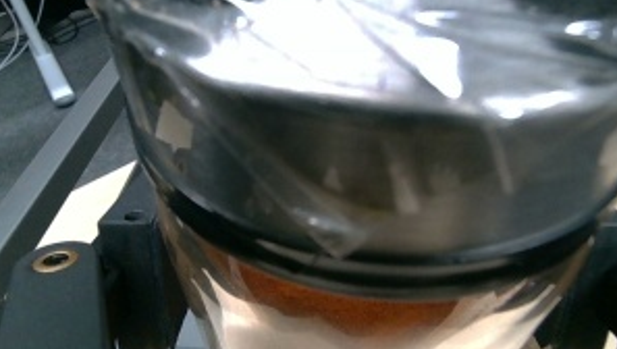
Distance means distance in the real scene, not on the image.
What distance separates the spot at (34, 71) from the spot at (150, 283)? 1.89 m
If I'm looking through this camera, how far away is the spot at (19, 104)? 1.50 m
Could you estimate how far the spot at (34, 71) is from the camera? 1.63 m
